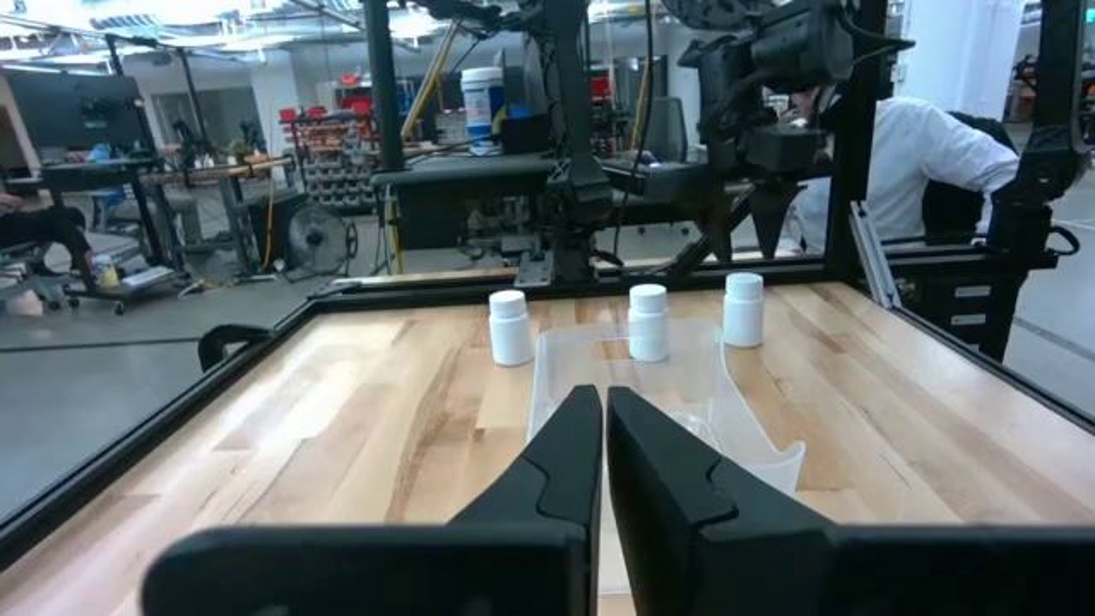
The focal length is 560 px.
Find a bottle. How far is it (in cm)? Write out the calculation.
Pixel: (510, 327)
Opposite edges: (506, 290), (514, 365)
Apparent span = √((514 - 506)² + (365 - 290)²) = 75 px
Actual span ≈ 7.8 cm
Depth = focal length × actual span / apparent span = 560 × 7.8 / 75 = 58.2 cm
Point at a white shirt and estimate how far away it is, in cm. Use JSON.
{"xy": [926, 148], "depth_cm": 92.0}
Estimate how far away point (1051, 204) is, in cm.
74.1
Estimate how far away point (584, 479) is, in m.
0.069
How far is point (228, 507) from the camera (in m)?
0.391
